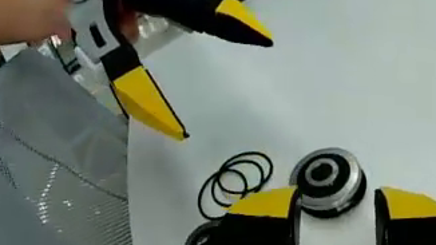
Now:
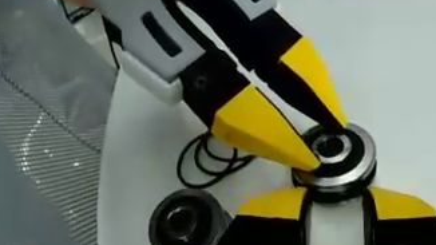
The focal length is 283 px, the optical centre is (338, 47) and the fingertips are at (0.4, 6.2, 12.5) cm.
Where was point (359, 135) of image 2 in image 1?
[346, 155]
